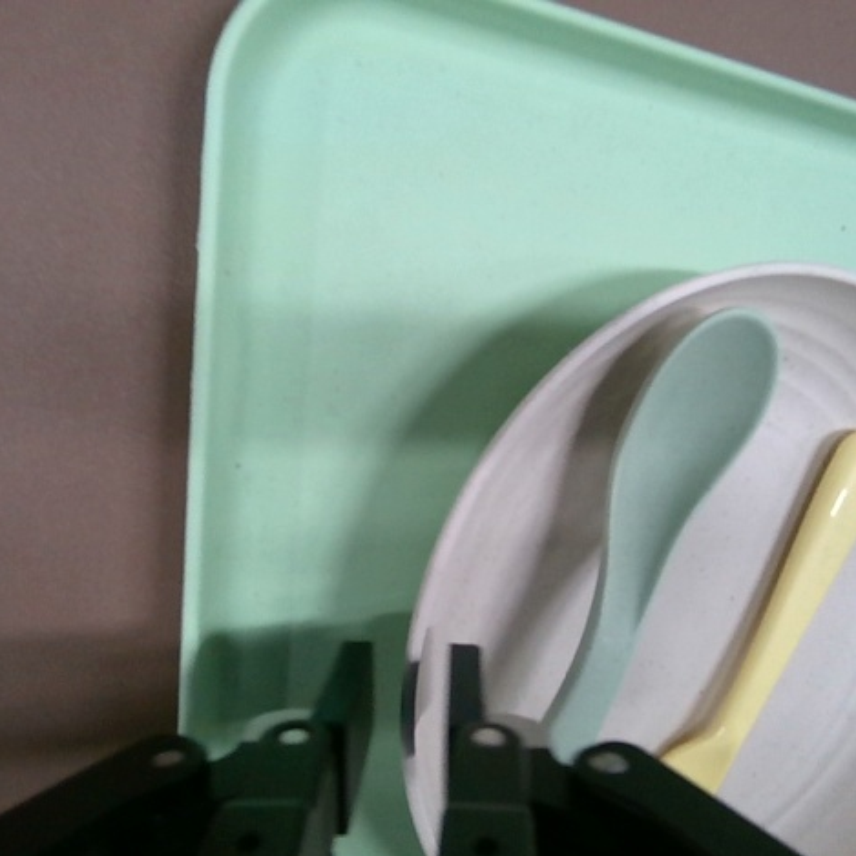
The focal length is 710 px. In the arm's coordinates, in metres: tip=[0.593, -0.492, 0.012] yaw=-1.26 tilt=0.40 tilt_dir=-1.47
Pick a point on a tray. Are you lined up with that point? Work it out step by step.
Tray: pixel (446, 183)
Spot straight below the gripper: (410, 713)
Gap right in the picture ≈ 0.015 m
Gap up in the picture ≈ 0.119 m
Picture right, in the arm's axes = (cos(yaw), sin(yaw)) = (cos(-1.26), sin(-1.26)) = (0.306, -0.952)
Picture up, in the arm's axes = (-sin(yaw), cos(yaw)) = (0.952, 0.306)
Move = gap right · picture right + gap up · picture up = 0.015 · (0.306, -0.952) + 0.119 · (0.952, 0.306) = (0.118, 0.022) m
New position = tip + move = (0.593, -0.492) + (0.118, 0.022) = (0.711, -0.470) m
Length of the move = √(0.118² + 0.022²) = 0.120 m
Lined up (within 0.02 m)? 0.120 ≥ 0.02, so no
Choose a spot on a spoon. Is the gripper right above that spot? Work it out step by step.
Spoon: pixel (701, 402)
Spot straight below the gripper: (410, 713)
Gap right in the picture ≈ 0.077 m
Gap up in the picture ≈ 0.068 m
Picture right, in the arm's axes = (cos(yaw), sin(yaw)) = (cos(-1.26), sin(-1.26)) = (0.306, -0.952)
Picture up, in the arm's axes = (-sin(yaw), cos(yaw)) = (0.952, 0.306)
Move = gap right · picture right + gap up · picture up = 0.077 · (0.306, -0.952) + 0.068 · (0.952, 0.306) = (0.088, -0.052) m
New position = tip + move = (0.593, -0.492) + (0.088, -0.052) = (0.681, -0.544) m
Length of the move = √(0.088² + (-0.052)²) = 0.102 m
Lined up (within 0.02 m)? 0.102 ≥ 0.02, so no
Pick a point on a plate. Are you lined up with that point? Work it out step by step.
Plate: pixel (853, 729)
Spot straight below the gripper: (410, 713)
Gap right in the picture ≈ 0.154 m
Gap up in the picture ≈ -0.046 m
Picture right, in the arm's axes = (cos(yaw), sin(yaw)) = (cos(-1.26), sin(-1.26)) = (0.306, -0.952)
Picture up, in the arm's axes = (-sin(yaw), cos(yaw)) = (0.952, 0.306)
Move = gap right · picture right + gap up · picture up = 0.154 · (0.306, -0.952) + (-0.046) · (0.952, 0.306) = (0.003, -0.161) m
New position = tip + move = (0.593, -0.492) + (0.003, -0.161) = (0.596, -0.653) m
Length of the move = √(0.003² + (-0.161)²) = 0.161 m
Lined up (within 0.02 m)? 0.161 ≥ 0.02, so no
